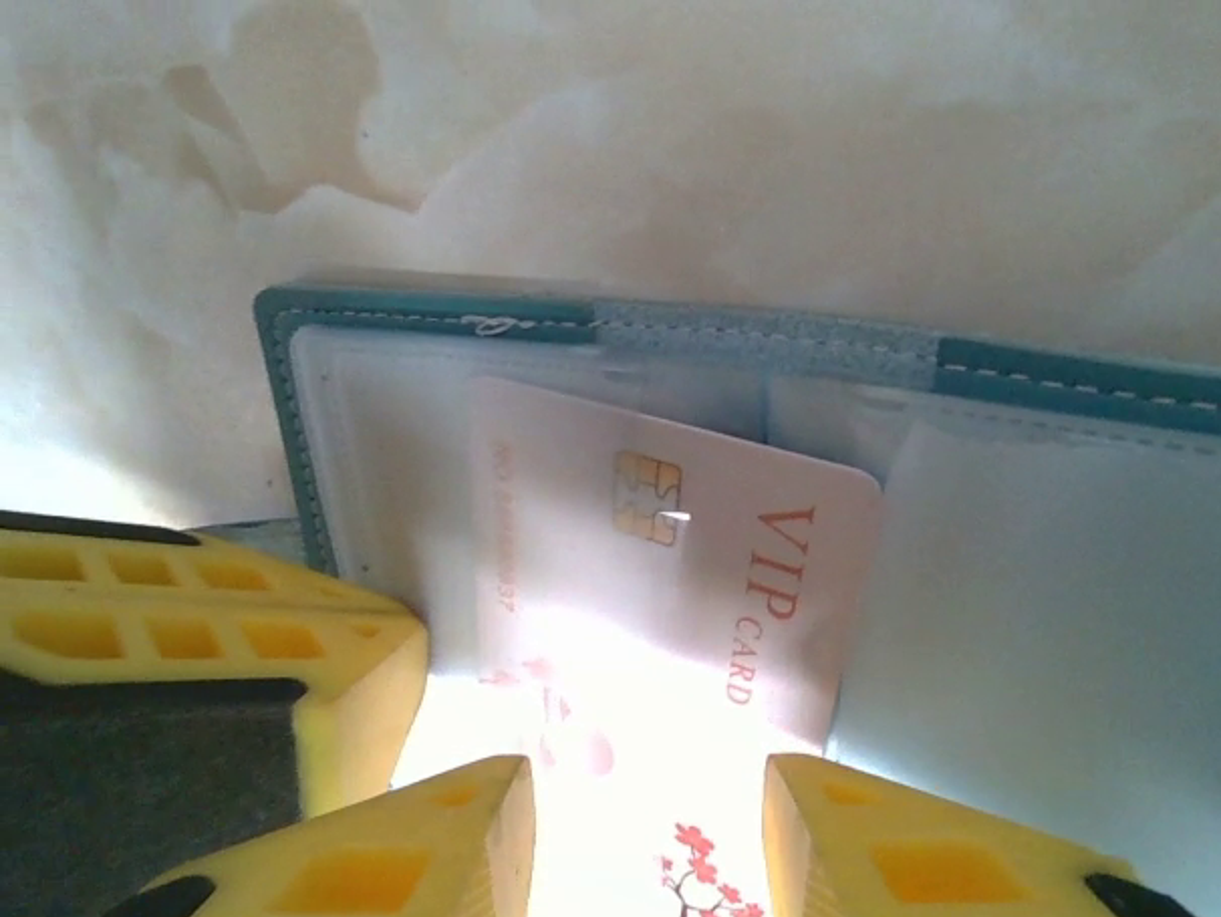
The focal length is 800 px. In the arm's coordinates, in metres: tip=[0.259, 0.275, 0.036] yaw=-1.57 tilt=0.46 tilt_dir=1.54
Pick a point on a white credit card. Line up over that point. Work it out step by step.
White credit card: pixel (673, 569)
Spot straight below the gripper: (707, 701)
Error right in the image ≈ -0.005 m
Error up in the image ≈ 0.019 m
Image right, in the arm's axes = (cos(yaw), sin(yaw)) = (cos(-1.57), sin(-1.57)) = (0.001, -1.000)
Image up, in the arm's axes = (-sin(yaw), cos(yaw)) = (1.000, 0.001)
Move = error right * image right + error up * image up = -0.005 * (0.001, -1.000) + 0.019 * (1.000, 0.001) = (0.019, 0.005) m
Target = tip + move = (0.259, 0.275) + (0.019, 0.005) = (0.278, 0.280) m
Length of the move = sqrt(0.019^2 + 0.005^2) = 0.01965 m
Lined up before moving (within 0.02 m)? 0.01965 < 0.02, so yes
